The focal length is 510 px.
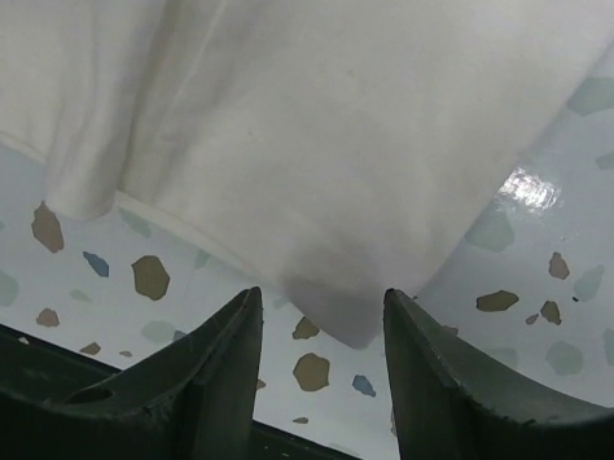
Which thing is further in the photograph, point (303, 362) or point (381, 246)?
point (303, 362)

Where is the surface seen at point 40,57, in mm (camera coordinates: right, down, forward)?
(-82, -53, 160)

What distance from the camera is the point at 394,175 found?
6.20 inches

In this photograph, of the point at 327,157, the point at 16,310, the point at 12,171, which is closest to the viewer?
the point at 327,157

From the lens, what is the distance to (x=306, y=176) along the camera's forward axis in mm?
162

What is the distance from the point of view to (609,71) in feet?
0.444

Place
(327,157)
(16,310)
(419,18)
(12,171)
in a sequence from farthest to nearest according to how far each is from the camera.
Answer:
(16,310) > (12,171) > (327,157) > (419,18)

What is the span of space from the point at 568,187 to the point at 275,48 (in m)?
0.096

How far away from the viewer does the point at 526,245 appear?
16.0cm

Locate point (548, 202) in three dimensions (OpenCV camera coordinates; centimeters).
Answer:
(7.4, -0.8, 15.3)

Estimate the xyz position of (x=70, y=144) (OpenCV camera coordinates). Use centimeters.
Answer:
(-7.0, -2.5, 15.2)

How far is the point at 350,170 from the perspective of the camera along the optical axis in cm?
15.9

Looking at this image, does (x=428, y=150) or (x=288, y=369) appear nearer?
(x=428, y=150)

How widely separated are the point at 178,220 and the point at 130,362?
71 millimetres

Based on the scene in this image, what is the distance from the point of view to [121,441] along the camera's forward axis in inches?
1.93

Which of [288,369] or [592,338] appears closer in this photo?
[592,338]

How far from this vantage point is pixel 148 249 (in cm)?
18.4

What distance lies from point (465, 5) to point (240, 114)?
0.071 metres

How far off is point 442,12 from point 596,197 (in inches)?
2.83

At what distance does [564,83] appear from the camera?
5.44 inches

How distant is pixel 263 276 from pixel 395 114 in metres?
0.072

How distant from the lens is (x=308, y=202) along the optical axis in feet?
0.543

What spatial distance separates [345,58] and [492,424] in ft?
0.380
